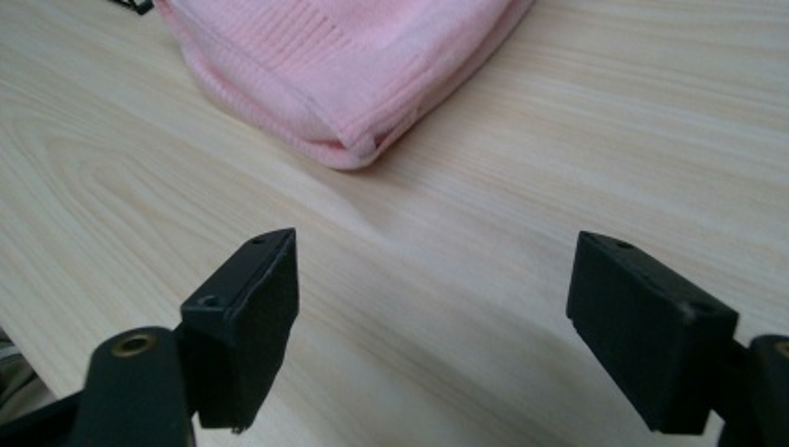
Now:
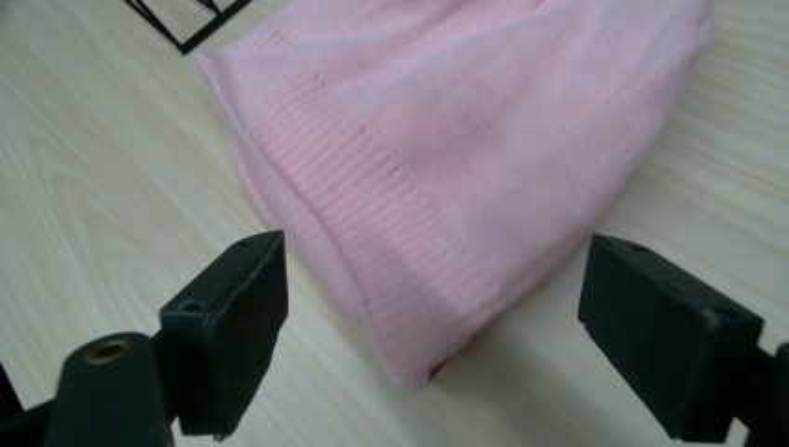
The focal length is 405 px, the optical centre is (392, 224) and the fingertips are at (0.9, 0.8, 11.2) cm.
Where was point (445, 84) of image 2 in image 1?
out of view
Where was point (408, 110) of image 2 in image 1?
out of view
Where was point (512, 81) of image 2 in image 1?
out of view
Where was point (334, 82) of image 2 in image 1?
out of view
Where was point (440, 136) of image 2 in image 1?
out of view
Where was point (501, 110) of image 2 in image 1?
out of view
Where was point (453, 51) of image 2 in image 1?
out of view
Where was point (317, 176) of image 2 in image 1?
[265, 43]
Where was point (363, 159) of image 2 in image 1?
[304, 22]
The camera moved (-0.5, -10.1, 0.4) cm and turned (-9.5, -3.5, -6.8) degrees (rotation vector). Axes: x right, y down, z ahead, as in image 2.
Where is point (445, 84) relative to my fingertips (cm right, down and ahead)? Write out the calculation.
Same point in image 1: out of view, so can't triangulate
Depth by eye ≈ 16.5 cm
Right of the camera = (x − centre x) × depth / focal length = (445 − 392) × 16.5 / 405 = 2.2 cm
Down from the camera = (y − centre y) × depth / focal length = (84 − 224) × 16.5 / 405 = -5.7 cm
From the fingertips = (right, down, depth) − fingertips = (2.2, -5.7, 16.5) − (0.9, 0.8, 11.2) = (1.3, -6.5, 5.3) cm
If I closed now, would that point be between the fingertips? no
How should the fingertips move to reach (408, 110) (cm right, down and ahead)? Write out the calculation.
Same point in image 1: out of view, so can't triangulate
Depth by eye ≈ 16.5 cm
Right of the camera = (x − centre x) × depth / focal length = (408 − 392) × 16.5 / 405 = 0.7 cm
Down from the camera = (y − centre y) × depth / focal length = (110 − 224) × 16.5 / 405 = -4.6 cm
From the fingertips = (right, down, depth) − fingertips = (0.7, -4.6, 16.5) − (0.9, 0.8, 11.2) = (-0.2, -5.4, 5.3) cm
If I closed now, would that point be between the fingertips? no
